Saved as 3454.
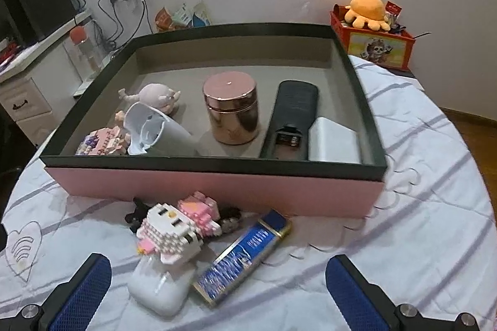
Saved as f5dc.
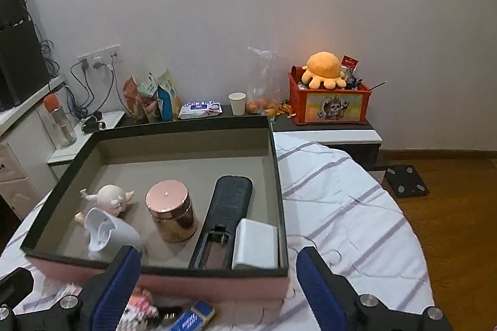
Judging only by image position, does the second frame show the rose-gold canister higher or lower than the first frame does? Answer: lower
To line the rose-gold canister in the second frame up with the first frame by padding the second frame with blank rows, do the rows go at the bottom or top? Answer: bottom
